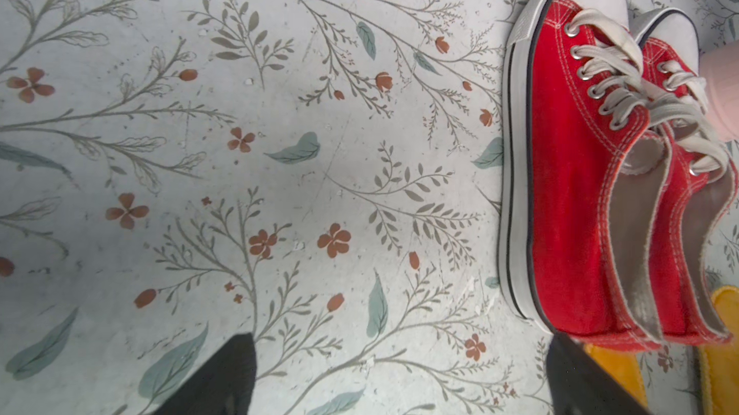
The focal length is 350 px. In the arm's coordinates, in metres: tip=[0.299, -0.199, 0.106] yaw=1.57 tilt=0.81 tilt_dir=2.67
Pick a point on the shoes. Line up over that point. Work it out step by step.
Shoes: at (565, 177)
Where the gripper would land: (318, 302)
Offset right in the picture ≈ 0.126 m
Offset up in the picture ≈ 0.061 m
Picture right, in the arm's axes = (cos(yaw), sin(yaw)) = (cos(1.57), sin(1.57)) = (0.001, 1.000)
Picture up, in the arm's axes = (-sin(yaw), cos(yaw)) = (-1.000, 0.001)
Move = offset right * picture right + offset up * picture up = 0.126 * (0.001, 1.000) + 0.061 * (-1.000, 0.001) = (-0.061, 0.126) m
Target = tip + move = (0.299, -0.199) + (-0.061, 0.126) = (0.238, -0.073) m
Distance to move = sqrt((-0.061)^2 + 0.126^2) = 0.140 m
Lined up to begin with (within 0.02 m)? 0.140 >= 0.02, so no
